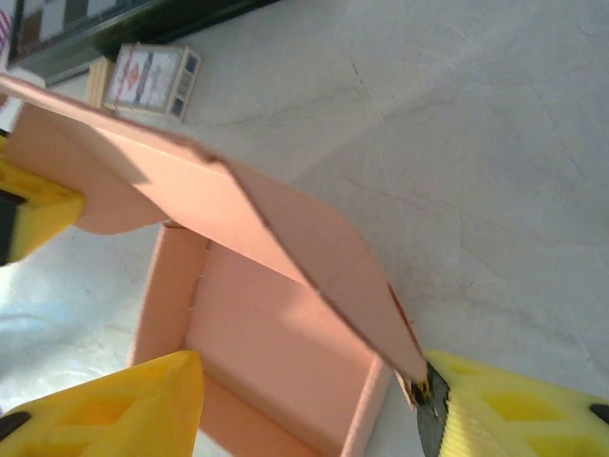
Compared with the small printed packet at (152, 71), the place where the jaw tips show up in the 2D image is lower.
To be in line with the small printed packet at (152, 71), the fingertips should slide 13cm left.
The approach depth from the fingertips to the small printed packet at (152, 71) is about 28cm.
